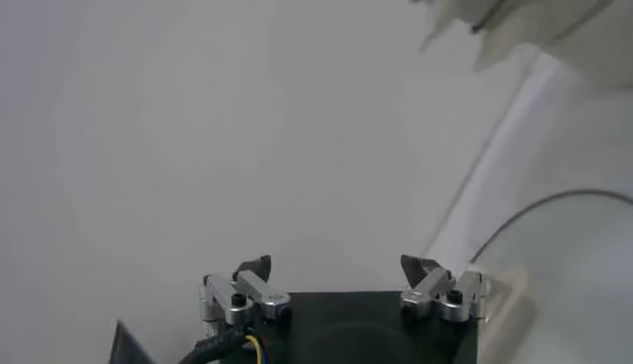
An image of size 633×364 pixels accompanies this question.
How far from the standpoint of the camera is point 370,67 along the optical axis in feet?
1.938

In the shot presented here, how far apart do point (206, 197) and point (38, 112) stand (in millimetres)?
407

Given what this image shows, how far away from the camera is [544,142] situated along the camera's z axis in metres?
0.395

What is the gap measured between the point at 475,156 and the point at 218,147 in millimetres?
485

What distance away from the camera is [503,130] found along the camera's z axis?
539 mm

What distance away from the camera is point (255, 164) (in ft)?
2.084

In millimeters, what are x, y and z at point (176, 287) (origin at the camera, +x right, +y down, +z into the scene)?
(-302, 215, 683)

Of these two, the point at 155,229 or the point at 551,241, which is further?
the point at 155,229

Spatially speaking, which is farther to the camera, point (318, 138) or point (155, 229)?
point (155, 229)

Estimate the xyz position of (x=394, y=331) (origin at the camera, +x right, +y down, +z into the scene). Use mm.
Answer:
(33, 65, 143)

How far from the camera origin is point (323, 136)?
0.614m

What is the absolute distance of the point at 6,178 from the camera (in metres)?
0.706

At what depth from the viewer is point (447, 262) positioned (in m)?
0.494

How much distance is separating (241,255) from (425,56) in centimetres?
51.5

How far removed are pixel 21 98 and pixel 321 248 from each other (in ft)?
2.314

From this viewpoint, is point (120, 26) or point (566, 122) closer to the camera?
point (566, 122)

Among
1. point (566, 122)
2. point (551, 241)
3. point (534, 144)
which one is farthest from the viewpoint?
point (534, 144)

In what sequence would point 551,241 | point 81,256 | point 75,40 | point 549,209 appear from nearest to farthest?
point 551,241
point 549,209
point 75,40
point 81,256

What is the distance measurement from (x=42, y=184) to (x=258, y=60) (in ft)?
1.791

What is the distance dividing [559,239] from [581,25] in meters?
0.176

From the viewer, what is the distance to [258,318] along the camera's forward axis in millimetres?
157

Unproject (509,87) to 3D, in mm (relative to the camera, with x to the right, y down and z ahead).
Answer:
(333, -171, 564)

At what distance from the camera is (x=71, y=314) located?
2.357ft
